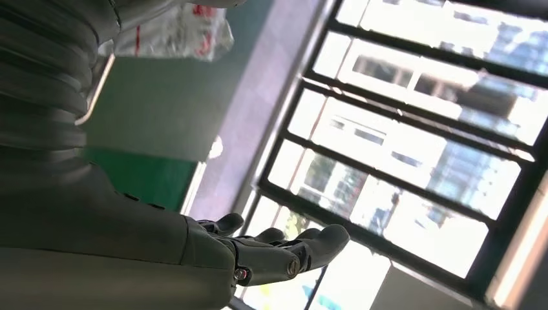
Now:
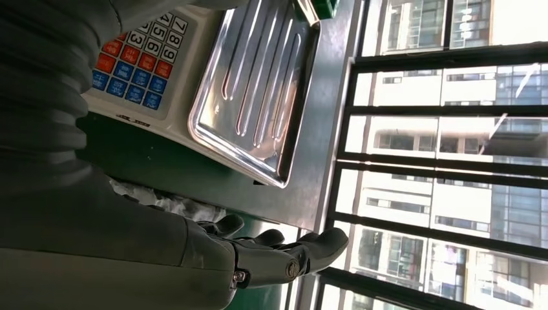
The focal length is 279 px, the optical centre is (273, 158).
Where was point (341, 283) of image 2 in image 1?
[279, 199]
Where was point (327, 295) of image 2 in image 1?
[261, 205]
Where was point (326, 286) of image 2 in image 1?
[262, 197]
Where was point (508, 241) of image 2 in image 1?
[436, 190]
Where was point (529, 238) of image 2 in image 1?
[454, 191]
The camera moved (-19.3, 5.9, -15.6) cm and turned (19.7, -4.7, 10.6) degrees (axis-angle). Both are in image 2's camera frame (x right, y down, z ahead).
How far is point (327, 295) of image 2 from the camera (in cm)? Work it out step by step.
In image 1: (261, 205)
Lens distortion: small
Corrected for the turn = (261, 205) rotated by (-19.7, 4.7, -10.6) degrees = (304, 313)
Parallax in x = 304 − 327 = -23 px
Pixels from centre = 304 − 273 = 31 px
Depth = (focal length × move right − pixels from centre × move ahead) / parallax = (279 × (-19.3) − 31 × (-15.6)) / (-23) = (-5384.7 − (-483.6)) / (-23) = -4901.1 / (-23) = 213.1 cm
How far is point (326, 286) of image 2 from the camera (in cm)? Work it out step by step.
In image 1: (262, 197)
Lens distortion: small
Corrected for the turn = (262, 197) rotated by (-19.7, 4.7, -10.6) degrees = (303, 303)
Parallax in x = 303 − 326 = -23 px
Pixels from centre = 303 − 273 = 30 px
Depth = (focal length × move right − pixels from centre × move ahead) / parallax = (279 × (-19.3) − 30 × (-15.6)) / (-23) = (-5384.7 − (-468)) / (-23) = -4916.7 / (-23) = 213.8 cm
